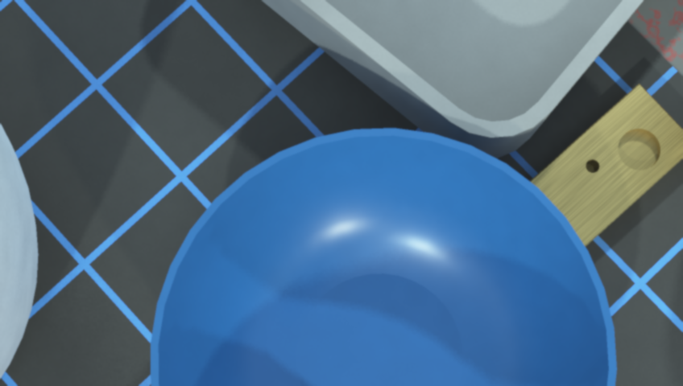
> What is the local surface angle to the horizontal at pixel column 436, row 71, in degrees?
0
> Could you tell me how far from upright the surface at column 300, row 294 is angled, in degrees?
78
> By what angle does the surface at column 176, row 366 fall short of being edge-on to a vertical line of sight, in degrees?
24
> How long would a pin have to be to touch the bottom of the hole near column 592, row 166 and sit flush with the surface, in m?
0.011
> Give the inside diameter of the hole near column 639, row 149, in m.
0.018
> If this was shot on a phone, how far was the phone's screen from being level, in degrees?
8
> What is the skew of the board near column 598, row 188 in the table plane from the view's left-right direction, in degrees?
42
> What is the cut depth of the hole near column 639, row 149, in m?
0.005
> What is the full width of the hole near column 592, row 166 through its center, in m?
0.006
